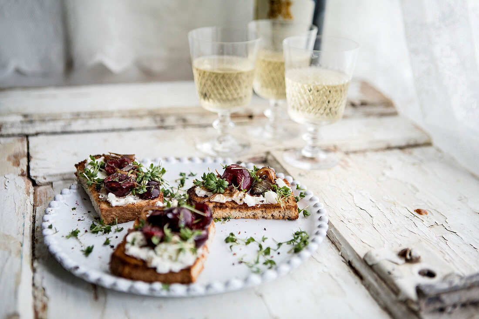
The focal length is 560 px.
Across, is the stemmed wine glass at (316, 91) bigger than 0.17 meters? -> no
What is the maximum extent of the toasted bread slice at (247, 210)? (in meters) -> 0.103
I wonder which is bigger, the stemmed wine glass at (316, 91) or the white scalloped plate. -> white scalloped plate
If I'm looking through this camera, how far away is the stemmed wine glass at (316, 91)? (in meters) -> 0.623
